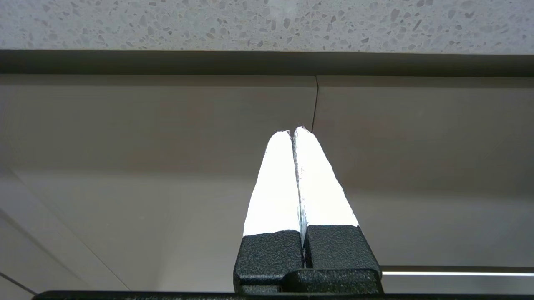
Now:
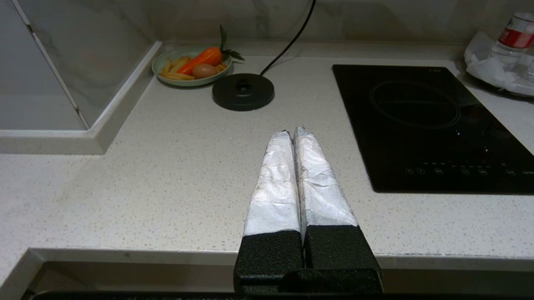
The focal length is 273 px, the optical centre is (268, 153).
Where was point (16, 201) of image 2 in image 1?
out of view
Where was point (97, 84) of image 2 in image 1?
out of view
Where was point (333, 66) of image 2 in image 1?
out of view
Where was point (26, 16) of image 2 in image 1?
out of view
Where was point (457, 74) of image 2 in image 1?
out of view
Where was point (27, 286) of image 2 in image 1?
out of view
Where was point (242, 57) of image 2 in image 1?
out of view
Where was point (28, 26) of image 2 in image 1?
out of view
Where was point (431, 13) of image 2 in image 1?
out of view
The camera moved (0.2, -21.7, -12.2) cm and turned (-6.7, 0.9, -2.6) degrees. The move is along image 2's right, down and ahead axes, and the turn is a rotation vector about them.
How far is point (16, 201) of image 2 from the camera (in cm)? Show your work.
Same point in image 1: out of view, so can't triangulate
Depth by eye ≈ 40.7 cm
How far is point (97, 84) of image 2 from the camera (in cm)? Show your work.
Same point in image 1: out of view, so can't triangulate
Depth by eye ≈ 48.2 cm
